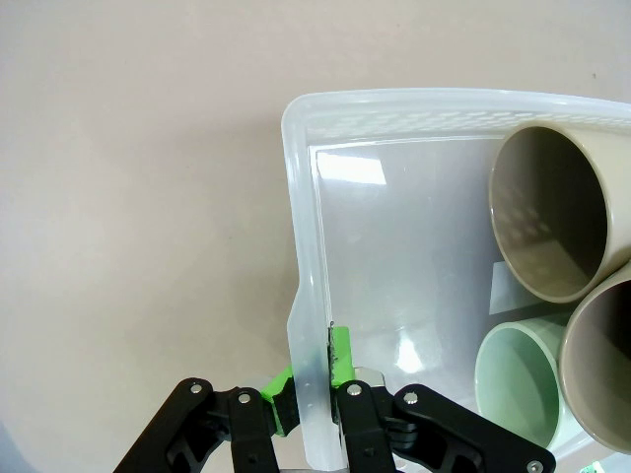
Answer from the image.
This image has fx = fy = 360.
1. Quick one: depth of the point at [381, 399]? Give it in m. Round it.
0.10
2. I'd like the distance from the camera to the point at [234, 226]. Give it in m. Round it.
0.22
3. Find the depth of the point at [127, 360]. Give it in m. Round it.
0.25
